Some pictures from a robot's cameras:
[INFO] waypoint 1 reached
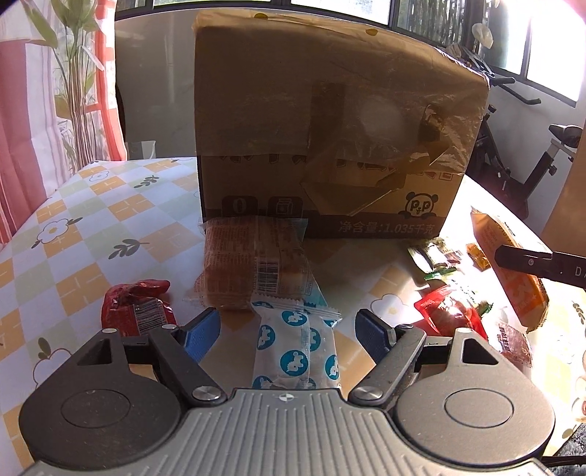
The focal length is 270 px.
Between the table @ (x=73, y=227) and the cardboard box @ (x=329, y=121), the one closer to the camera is the cardboard box.
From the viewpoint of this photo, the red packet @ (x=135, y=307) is 19.0 cm away.
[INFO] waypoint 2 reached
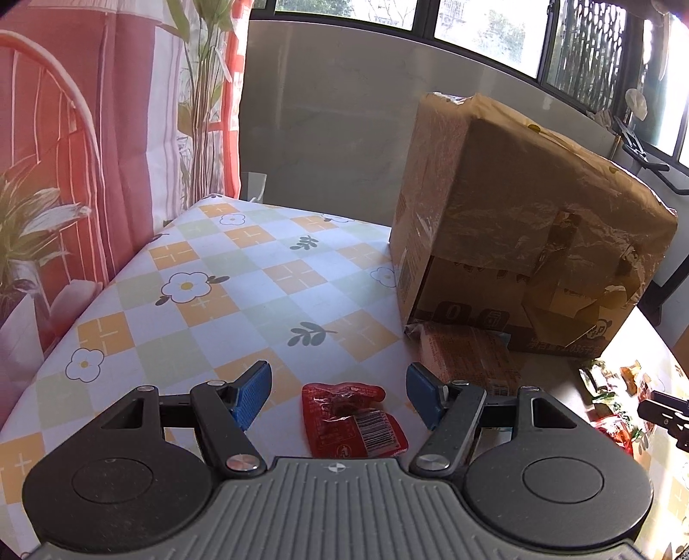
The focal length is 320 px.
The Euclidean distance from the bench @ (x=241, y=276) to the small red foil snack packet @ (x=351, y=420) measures 21.0 cm.
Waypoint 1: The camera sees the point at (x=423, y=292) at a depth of 25.0 cm.
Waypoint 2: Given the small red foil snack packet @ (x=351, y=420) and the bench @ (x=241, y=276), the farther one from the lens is the bench.
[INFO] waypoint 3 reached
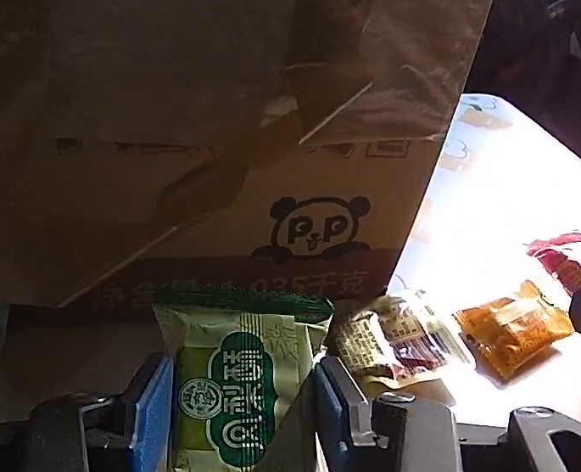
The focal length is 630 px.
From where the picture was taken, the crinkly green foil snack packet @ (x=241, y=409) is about 13.1 cm away.
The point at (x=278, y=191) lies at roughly 24.1 cm from the camera.
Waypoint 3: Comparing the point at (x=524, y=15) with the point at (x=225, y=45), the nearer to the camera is the point at (x=225, y=45).
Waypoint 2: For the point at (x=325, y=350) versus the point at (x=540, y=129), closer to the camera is the point at (x=540, y=129).
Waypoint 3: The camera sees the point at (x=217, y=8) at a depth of 18.8 cm.
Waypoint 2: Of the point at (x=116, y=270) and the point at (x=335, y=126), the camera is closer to the point at (x=116, y=270).
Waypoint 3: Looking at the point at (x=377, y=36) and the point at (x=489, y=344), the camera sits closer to the point at (x=377, y=36).
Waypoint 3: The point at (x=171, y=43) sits 18.9 cm from the camera.
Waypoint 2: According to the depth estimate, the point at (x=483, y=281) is 26.4 cm from the camera.
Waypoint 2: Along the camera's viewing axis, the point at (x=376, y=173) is 144.3 cm out.
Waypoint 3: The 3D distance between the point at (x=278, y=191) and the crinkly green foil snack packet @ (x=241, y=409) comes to 12.3 cm.
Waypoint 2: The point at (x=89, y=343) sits 23.3 cm from the camera.
